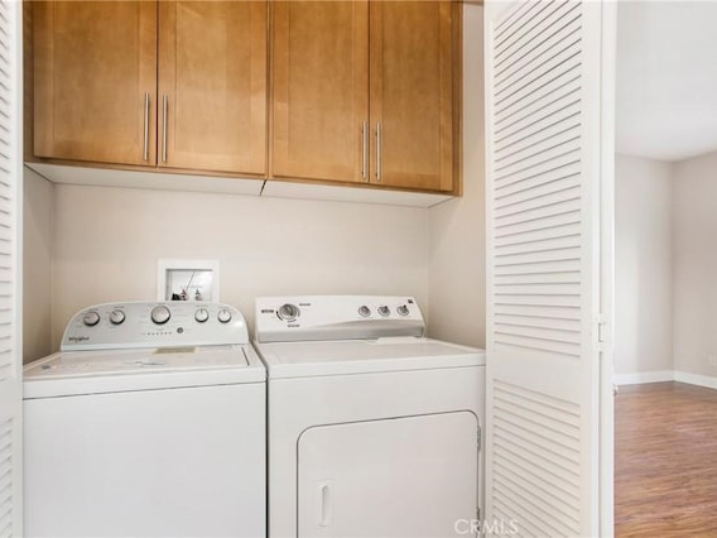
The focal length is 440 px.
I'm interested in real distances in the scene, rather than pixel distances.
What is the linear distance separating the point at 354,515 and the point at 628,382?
403 cm

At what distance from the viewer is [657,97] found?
319 cm

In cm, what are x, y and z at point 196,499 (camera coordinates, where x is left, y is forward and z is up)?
(43, 118, -62)

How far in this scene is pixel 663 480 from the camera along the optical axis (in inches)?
100

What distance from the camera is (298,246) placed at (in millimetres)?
2063

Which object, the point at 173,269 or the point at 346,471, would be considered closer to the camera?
the point at 346,471

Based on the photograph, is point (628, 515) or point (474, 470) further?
point (628, 515)

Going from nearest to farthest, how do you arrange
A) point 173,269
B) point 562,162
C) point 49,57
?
point 562,162 → point 49,57 → point 173,269

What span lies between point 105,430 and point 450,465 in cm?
102

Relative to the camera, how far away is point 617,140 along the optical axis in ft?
13.7

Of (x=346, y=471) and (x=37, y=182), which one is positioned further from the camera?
(x=37, y=182)

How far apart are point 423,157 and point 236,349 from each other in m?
1.08

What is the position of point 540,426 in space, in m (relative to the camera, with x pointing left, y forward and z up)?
(-0.51, 1.23, -0.44)

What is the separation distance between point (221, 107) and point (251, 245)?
62 centimetres

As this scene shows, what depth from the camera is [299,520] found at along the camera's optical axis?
4.16ft

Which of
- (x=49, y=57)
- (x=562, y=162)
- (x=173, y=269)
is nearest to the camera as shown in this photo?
(x=562, y=162)

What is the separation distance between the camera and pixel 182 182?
1744 mm

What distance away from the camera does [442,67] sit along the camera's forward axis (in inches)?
74.5

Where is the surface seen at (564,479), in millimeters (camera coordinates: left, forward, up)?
(-537, 1130, -546)

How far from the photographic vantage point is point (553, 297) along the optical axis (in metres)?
1.19

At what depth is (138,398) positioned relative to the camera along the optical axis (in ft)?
3.75

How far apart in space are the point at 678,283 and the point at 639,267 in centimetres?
50

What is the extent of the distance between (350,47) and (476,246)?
96 centimetres
